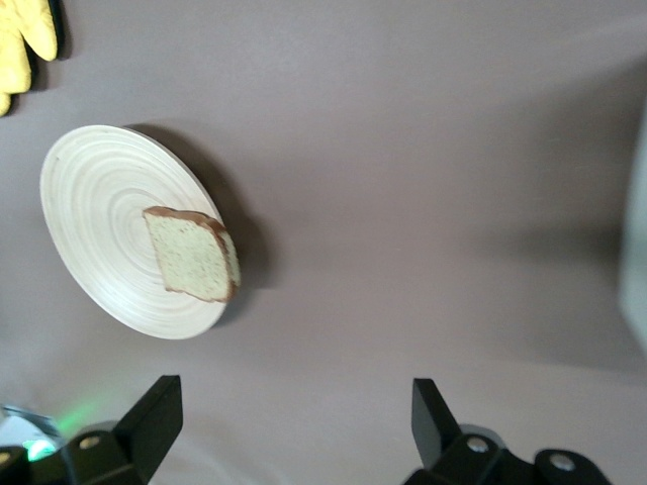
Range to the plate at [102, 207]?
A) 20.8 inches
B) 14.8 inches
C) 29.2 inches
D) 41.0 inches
A) 20.8 inches

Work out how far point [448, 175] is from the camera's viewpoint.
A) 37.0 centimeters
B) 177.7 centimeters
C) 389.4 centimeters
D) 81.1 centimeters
A) 37.0 centimeters

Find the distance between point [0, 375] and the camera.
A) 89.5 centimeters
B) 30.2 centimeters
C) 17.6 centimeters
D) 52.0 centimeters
A) 89.5 centimeters

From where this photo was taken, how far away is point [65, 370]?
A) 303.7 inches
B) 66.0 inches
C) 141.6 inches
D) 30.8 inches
D) 30.8 inches

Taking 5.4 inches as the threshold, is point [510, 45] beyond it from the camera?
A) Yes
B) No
A) Yes

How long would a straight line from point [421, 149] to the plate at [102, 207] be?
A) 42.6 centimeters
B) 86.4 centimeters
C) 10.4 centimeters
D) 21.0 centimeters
A) 42.6 centimeters

